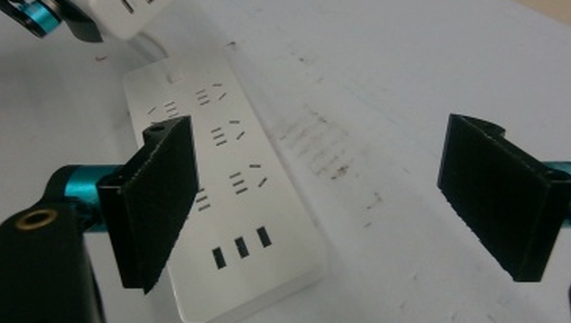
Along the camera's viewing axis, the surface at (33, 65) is 0.354m out.
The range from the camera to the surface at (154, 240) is 0.083m.
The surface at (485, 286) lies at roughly 0.200m from the camera.
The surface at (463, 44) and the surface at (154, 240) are 0.322m apart.
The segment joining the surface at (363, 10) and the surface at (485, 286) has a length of 0.277m.
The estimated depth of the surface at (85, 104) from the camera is 0.315m.
